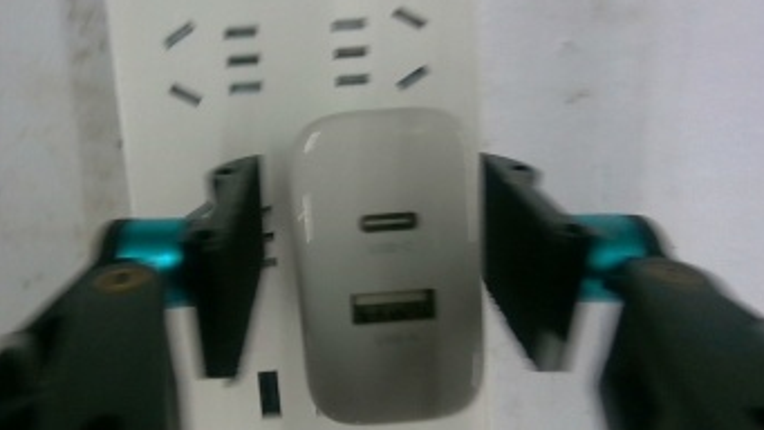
A grasp on the white charger requires a jaw opening of about four centimetres.
